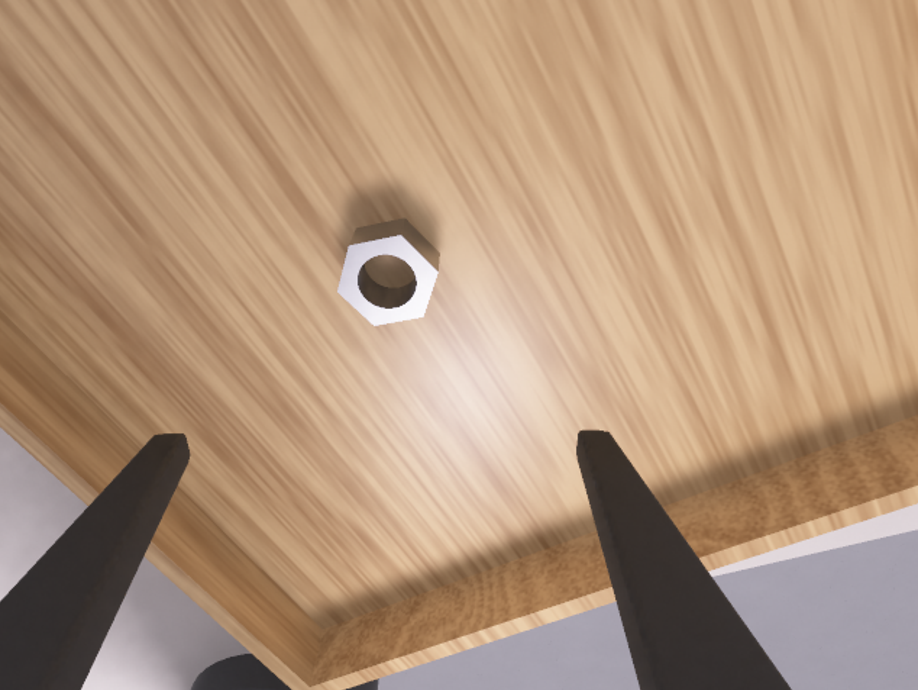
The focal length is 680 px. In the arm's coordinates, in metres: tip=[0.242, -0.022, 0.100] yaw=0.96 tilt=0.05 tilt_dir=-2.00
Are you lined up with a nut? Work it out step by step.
Nut: pixel (381, 296)
Spot straight below the gripper: (415, 258)
Gap right in the image: about -0.011 m
Gap up in the image: about -0.015 m
Image right, in the arm's axes = (cos(yaw), sin(yaw)) = (cos(0.96), sin(0.96)) = (0.574, 0.819)
Image up, in the arm's axes = (-sin(yaw), cos(yaw)) = (-0.819, 0.574)
Move = gap right * image right + gap up * image up = -0.011 * (0.574, 0.819) + (-0.015) * (-0.819, 0.574) = (0.006, -0.018) m
Target = tip + move = (0.242, -0.022) + (0.006, -0.018) = (0.248, -0.040) m
Length of the move = sqrt(0.006^2 + (-0.018)^2) = 0.019 m
Lined up (within 0.02 m)? 0.019 < 0.02, so yes
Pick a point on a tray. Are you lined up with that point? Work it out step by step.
Tray: pixel (581, 225)
Spot straight below the gripper: (415, 258)
Gap right in the image: about 0.047 m
Gap up in the image: about 0.005 m
Image right, in the arm's axes = (cos(yaw), sin(yaw)) = (cos(0.96), sin(0.96)) = (0.574, 0.819)
Image up, in the arm's axes = (-sin(yaw), cos(yaw)) = (-0.819, 0.574)
Move = gap right * image right + gap up * image up = 0.047 * (0.574, 0.819) + 0.005 * (-0.819, 0.574) = (0.023, 0.041) m
Target = tip + move = (0.242, -0.022) + (0.023, 0.041) = (0.265, 0.019) m
Length of the move = sqrt(0.023^2 + 0.041^2) = 0.047 m
Lined up (within 0.02 m)? 0.047 >= 0.02, so no
